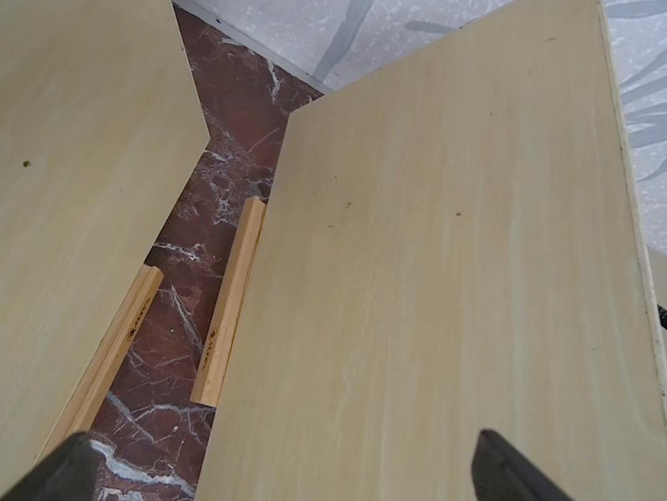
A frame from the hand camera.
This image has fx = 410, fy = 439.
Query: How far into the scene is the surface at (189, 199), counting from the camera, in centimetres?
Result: 44.8
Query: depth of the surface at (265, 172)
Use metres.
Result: 0.503
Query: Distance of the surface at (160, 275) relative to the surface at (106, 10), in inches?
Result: 8.2
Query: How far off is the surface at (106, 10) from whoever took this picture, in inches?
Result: 9.0
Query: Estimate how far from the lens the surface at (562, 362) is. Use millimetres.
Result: 206
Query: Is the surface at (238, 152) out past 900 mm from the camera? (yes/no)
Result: no
